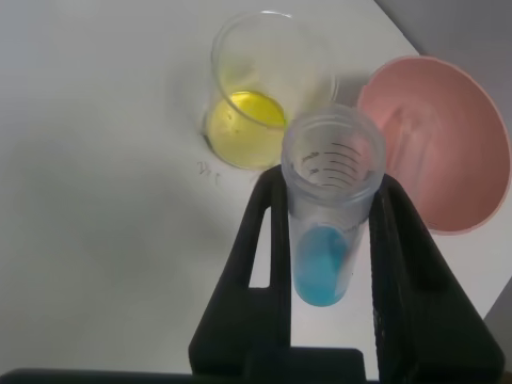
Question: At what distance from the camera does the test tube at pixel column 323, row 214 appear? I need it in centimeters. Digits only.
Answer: 11.1

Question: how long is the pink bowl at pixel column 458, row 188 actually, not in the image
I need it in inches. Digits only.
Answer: 5.9

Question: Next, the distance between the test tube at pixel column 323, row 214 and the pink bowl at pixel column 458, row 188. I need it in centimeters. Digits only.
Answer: 25.5

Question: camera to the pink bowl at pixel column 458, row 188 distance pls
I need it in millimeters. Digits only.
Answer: 323

